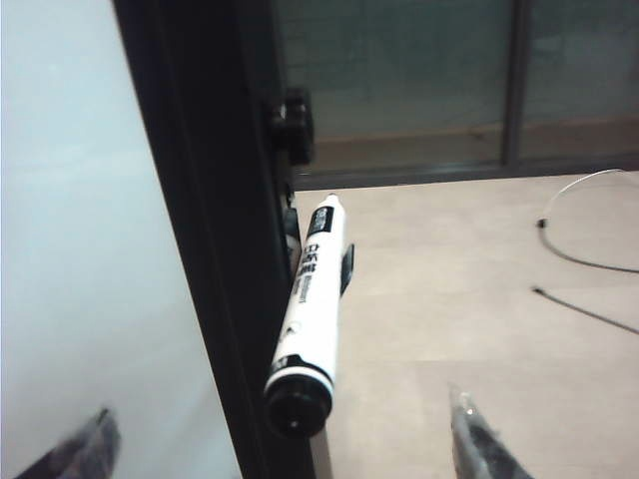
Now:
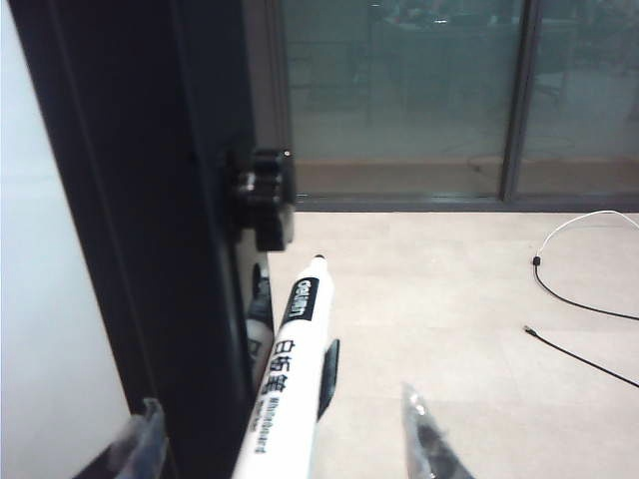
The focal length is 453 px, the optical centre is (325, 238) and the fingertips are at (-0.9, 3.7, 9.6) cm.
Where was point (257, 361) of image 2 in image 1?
[291, 258]
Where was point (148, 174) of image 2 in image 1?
[214, 106]
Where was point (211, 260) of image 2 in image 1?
[258, 169]
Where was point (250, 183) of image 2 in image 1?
[282, 113]
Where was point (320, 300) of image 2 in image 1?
[336, 221]
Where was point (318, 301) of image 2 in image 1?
[334, 221]
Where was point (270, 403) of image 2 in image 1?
[305, 278]
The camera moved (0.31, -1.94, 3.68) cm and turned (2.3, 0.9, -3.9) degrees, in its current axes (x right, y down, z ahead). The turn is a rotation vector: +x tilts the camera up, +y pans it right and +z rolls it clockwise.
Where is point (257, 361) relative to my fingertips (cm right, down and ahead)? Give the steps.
In image 1: (291, 258)
Lens distortion: small
Without the rotation = (291, 258) rotated by (-2.3, -0.9, 3.9) degrees = (282, 274)
Shift in y = 274 - 361 = -87 px
Pixels from centre = 274 - 238 = 36 px
Depth = (focal length × move down - pixels from centre × move ahead) / shift = (453 × (-1.94) - 36 × 3.68) / (-87) = (-878.82 - 132.48) / (-87) = -1011.3 / (-87) = 11.6 cm
Right of the camera = (x - centre x) × depth / focal length = (257 - 325) × 11.6 / 453 = -1.7 cm
Down from the camera = (y - centre y) × depth / focal length = (361 - 238) × 11.6 / 453 = 3.1 cm
From the fingertips = (right, down, depth) - fingertips = (-1.7, 3.1, 11.6) - (-0.9, 3.7, 9.6) = (-0.8, -0.6, 2.0) cm
Would closing now pinch that exact spot? no
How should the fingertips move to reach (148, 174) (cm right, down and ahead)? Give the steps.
In image 1: (214, 106)
Lens distortion: small
Without the rotation = (214, 106) rotated by (-2.3, -0.9, 3.9) degrees = (216, 118)
Shift in x = 216 - 148 = 68 px
Pixels from centre = 216 - 325 = -109 px
Depth = (focal length × move right - pixels from centre × move ahead) / shift = (453 × 0.31 - (-109) × 3.68) / 68 = (140.43 - (-401.12)) / 68 = 541.55 / 68 = 8.0 cm
Right of the camera = (x - centre x) × depth / focal length = (148 - 325) × 8.0 / 453 = -3.1 cm
Down from the camera = (y - centre y) × depth / focal length = (174 - 238) × 8.0 / 453 = -1.1 cm
From the fingertips = (right, down, depth) - fingertips = (-3.1, -1.1, 8.0) - (-0.9, 3.7, 9.6) = (-2.2, -4.8, -1.6) cm
Would closing now pinch that exact spot? no
